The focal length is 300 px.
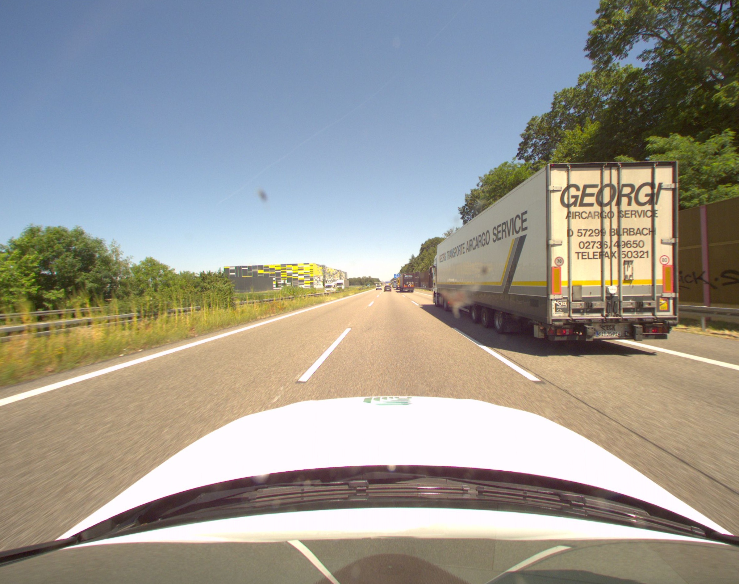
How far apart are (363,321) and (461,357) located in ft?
22.9

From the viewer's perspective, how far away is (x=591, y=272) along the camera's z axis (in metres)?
4.95

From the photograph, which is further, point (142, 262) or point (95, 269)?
point (142, 262)

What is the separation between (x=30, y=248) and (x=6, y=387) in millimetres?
37075

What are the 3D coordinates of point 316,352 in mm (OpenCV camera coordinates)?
(-1182, 1363, 6915)

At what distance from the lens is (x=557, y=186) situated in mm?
5492

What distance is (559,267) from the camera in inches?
217

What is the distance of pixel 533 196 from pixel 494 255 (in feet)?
8.78

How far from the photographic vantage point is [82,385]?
201 inches

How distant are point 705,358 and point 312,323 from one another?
1113 centimetres

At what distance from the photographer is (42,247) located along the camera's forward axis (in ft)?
99.8

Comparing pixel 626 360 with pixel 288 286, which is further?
pixel 288 286

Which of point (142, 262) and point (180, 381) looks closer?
point (180, 381)

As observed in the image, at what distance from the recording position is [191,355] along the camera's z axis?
7.11 meters

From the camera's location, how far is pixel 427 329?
1010 cm

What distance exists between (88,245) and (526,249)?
139 ft

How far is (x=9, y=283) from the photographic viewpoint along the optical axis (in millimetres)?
25914

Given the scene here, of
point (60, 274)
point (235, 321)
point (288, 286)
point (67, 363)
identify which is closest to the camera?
point (67, 363)

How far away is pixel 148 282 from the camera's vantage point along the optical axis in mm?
43778

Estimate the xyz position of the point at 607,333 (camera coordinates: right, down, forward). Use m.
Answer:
(4.48, 0.76, 5.41)

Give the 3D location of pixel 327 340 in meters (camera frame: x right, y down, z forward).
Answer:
(-1.14, 1.32, 8.40)

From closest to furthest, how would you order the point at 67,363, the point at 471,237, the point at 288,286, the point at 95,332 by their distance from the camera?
the point at 67,363 < the point at 95,332 < the point at 471,237 < the point at 288,286

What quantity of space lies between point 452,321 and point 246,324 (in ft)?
27.8
